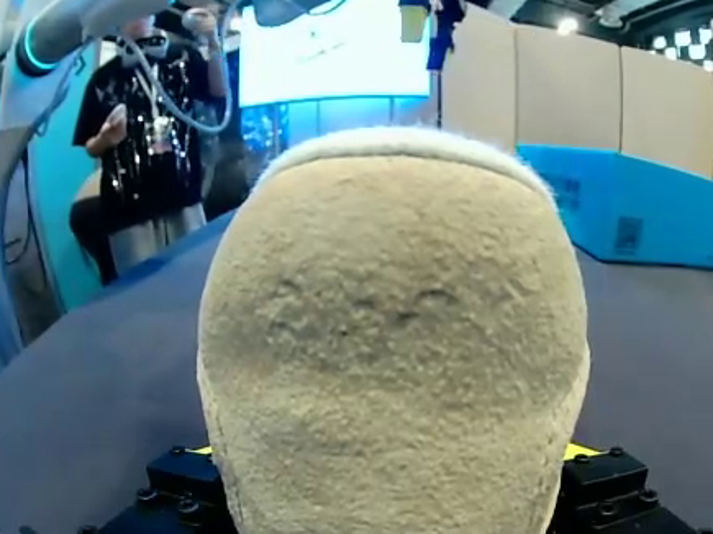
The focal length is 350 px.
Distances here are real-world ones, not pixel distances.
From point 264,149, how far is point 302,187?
2.30 meters

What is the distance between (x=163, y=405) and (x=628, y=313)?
0.36m

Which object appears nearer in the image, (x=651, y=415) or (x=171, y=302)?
(x=651, y=415)

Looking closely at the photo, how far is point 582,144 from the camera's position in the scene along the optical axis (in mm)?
1932

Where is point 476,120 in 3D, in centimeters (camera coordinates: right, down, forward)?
(69.8, -91.8, 189.2)

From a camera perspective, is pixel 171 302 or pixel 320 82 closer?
pixel 171 302

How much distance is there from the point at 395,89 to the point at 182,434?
191.3 cm

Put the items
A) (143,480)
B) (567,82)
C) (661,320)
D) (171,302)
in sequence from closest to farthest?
(143,480)
(661,320)
(171,302)
(567,82)

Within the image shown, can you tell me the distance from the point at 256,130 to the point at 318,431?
2.34 metres

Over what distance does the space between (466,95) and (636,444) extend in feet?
6.91

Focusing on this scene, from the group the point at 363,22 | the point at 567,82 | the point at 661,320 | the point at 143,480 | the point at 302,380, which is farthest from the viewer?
the point at 567,82

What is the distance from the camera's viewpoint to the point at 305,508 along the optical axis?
0.05m

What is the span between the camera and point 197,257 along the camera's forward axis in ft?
1.46

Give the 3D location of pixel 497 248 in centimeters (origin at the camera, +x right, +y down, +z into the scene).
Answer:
(2.3, -0.3, 5.3)

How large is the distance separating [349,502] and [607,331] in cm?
24.9

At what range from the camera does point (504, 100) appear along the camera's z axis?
1945mm

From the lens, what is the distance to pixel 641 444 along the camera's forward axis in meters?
0.11

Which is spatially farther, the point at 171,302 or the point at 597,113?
the point at 597,113

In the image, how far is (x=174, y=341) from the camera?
23.8 cm

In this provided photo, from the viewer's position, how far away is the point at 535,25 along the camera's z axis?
5.762 feet

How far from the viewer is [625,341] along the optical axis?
0.630ft

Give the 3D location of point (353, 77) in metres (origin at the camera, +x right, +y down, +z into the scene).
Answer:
(-0.045, -1.039, 1.692)

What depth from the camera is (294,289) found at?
0.183ft
